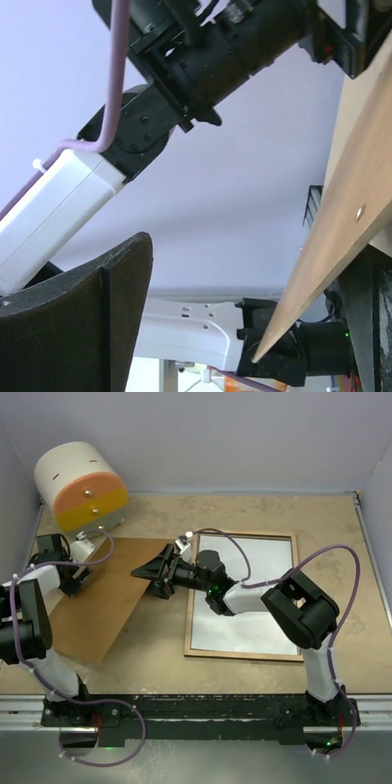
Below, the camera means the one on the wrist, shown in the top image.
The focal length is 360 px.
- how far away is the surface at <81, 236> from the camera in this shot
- 718 mm
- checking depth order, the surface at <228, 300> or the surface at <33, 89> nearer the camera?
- the surface at <33, 89>
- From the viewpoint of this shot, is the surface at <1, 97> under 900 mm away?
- yes
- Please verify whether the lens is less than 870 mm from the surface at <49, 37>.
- yes
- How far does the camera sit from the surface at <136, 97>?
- 284 mm
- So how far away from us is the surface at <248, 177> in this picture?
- 617 mm
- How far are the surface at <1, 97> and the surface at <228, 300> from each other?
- 575 mm
